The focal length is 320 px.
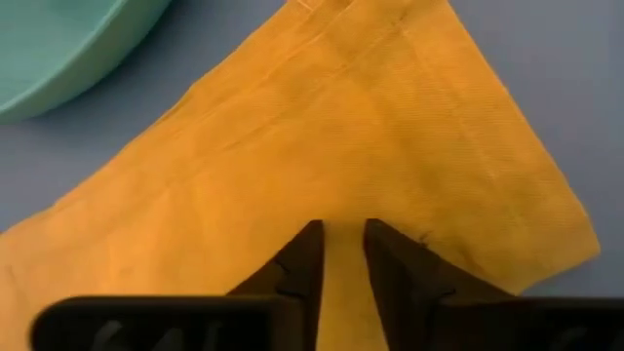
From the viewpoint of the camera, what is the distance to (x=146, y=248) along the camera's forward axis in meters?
0.132

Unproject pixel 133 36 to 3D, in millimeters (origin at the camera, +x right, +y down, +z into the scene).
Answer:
(-71, -56, 123)

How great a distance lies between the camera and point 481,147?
10.0 cm

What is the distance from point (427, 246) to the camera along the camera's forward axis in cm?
10.0

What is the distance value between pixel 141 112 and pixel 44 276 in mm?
88

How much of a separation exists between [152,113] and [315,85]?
0.075m

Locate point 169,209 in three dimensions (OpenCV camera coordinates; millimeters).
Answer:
(-60, 13, 131)

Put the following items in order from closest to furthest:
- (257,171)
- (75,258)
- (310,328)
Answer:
(310,328) → (257,171) → (75,258)

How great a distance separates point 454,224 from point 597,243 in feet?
0.126

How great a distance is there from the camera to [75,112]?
149mm

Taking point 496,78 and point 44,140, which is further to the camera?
point 44,140

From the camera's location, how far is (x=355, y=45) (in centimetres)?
11.4

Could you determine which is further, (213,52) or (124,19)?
(213,52)

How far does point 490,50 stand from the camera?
10.4 centimetres

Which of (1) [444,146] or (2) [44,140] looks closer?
(1) [444,146]

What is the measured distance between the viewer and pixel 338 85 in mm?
114

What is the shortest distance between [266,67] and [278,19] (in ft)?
0.067

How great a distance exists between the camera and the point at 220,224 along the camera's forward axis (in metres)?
0.123

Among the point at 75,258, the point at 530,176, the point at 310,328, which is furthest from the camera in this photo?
the point at 75,258

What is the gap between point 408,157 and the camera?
0.345 ft

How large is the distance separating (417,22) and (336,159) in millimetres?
56

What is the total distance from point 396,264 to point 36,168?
0.572 feet

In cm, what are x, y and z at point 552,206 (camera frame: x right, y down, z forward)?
(7.1, 0.9, 9.3)
